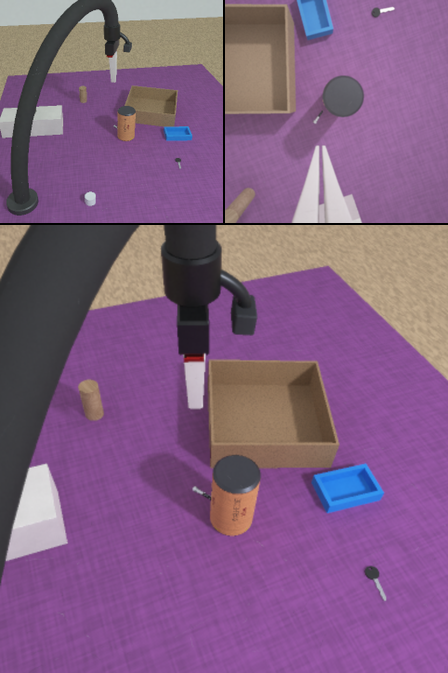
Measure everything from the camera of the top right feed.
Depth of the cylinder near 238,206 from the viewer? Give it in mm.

271 mm, roughly.

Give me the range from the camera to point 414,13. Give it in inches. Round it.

Point 414,13 sits about 13 in away.

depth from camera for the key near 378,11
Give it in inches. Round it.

13 in from the camera.

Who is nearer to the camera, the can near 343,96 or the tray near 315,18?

The can is nearer the lens.

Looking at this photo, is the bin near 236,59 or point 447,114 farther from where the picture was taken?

I'd go with point 447,114.

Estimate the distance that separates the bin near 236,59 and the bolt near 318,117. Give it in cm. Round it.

Close to 24 cm.

